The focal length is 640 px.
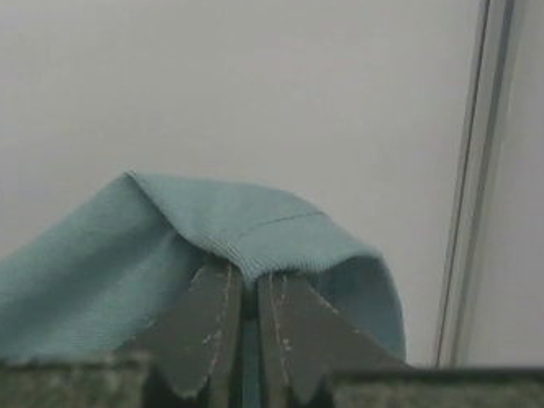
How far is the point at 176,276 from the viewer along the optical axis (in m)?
0.13

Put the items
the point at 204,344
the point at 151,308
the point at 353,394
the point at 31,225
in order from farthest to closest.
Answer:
the point at 31,225, the point at 151,308, the point at 204,344, the point at 353,394

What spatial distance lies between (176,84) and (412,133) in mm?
253

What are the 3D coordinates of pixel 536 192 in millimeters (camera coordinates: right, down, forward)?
(251, -11, 612)

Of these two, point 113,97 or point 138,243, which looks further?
point 113,97

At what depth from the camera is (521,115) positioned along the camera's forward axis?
0.62 m

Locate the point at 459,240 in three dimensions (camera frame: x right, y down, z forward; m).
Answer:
(0.217, 0.041, 0.748)

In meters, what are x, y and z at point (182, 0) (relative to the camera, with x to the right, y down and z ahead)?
(-0.080, -0.181, 0.558)

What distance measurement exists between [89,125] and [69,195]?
3.23 inches

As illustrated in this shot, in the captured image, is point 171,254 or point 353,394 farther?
point 171,254

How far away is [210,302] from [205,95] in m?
0.53

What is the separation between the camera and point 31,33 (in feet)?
1.80

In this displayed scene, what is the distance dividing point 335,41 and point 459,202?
0.25 meters

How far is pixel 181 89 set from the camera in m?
0.60

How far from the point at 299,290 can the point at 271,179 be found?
0.57 meters

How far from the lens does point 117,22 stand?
55.8cm

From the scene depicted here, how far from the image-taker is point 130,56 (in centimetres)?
57.7

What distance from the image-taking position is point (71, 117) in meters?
0.60

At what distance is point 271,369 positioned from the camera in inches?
3.01

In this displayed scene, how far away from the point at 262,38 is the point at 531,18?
0.811ft

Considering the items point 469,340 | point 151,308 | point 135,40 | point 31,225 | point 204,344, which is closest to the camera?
point 204,344

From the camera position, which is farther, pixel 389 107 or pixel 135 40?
pixel 389 107

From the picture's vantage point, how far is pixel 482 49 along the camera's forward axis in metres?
0.63
